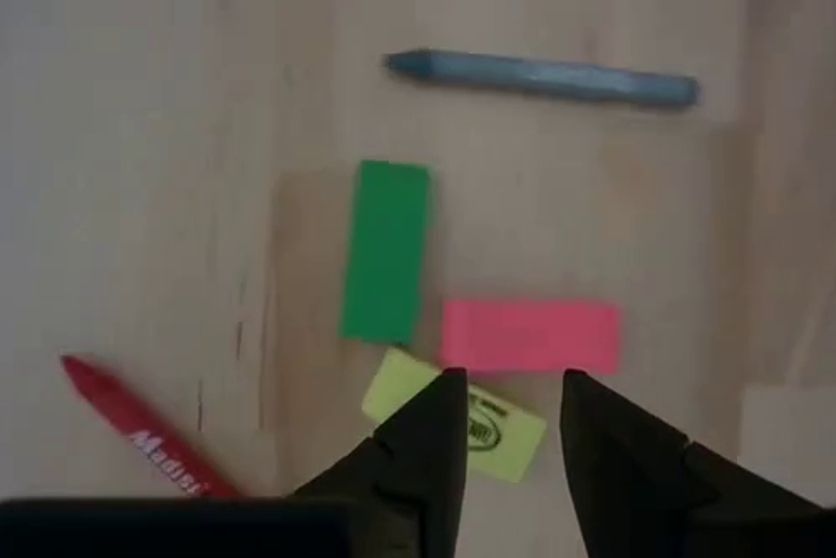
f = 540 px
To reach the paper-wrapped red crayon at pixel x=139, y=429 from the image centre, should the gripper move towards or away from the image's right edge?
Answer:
away from
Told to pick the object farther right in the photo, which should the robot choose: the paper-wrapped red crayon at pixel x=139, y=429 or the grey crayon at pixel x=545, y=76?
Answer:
the grey crayon
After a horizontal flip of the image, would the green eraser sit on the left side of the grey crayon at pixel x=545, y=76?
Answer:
no
